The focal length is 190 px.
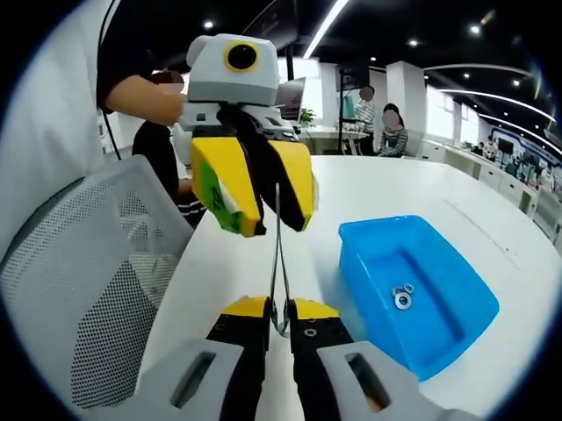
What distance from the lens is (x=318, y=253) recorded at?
226 mm

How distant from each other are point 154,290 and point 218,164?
23.6 centimetres

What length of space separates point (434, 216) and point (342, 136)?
207.6cm

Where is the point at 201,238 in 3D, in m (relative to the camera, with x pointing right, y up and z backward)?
(-0.123, -0.036, -0.264)

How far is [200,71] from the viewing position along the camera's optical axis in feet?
0.33

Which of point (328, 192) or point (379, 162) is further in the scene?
point (379, 162)

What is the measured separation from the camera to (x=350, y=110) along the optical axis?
62.84 inches

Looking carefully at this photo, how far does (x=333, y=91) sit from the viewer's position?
3571mm

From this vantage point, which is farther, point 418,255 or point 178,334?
point 418,255

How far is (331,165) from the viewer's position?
0.60 metres

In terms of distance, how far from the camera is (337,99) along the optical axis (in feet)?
5.73

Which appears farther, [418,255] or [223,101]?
[418,255]

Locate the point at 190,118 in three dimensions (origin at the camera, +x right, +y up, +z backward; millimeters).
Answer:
(-55, 58, -93)

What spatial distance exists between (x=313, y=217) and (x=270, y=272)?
0.14 metres

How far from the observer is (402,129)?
168.3 cm

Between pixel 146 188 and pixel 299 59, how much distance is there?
15.541 ft

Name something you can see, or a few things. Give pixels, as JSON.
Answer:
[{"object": "mesh chair", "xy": [105, 289]}, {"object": "container", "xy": [438, 289]}]

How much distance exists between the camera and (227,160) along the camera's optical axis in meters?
0.07
